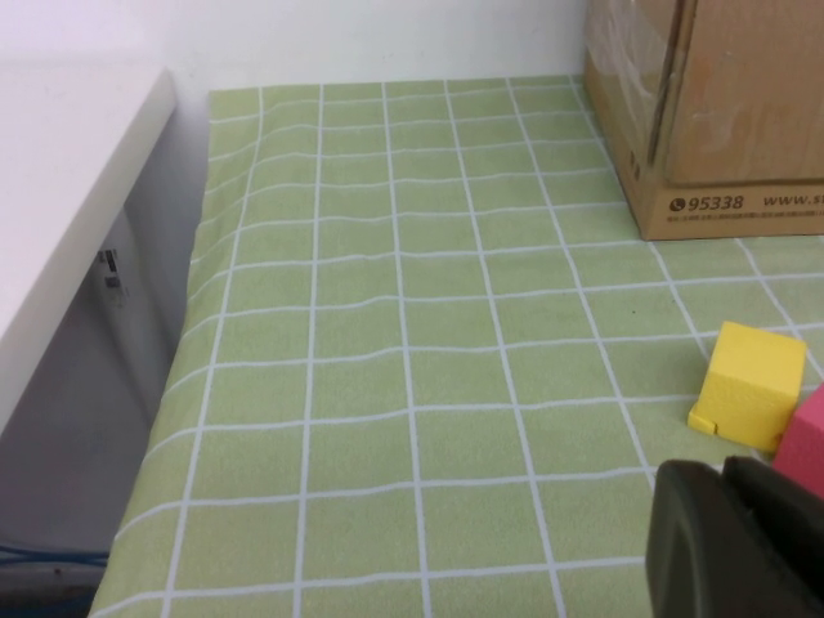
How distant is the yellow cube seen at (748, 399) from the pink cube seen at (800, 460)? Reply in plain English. Measured in 3D, the distance from the pink cube seen at (800, 460) to the yellow cube seen at (748, 399) is 3.0 cm.
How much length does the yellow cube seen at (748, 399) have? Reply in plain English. In the real world, the longest dimension of the yellow cube seen at (748, 399) is about 4.9 cm.
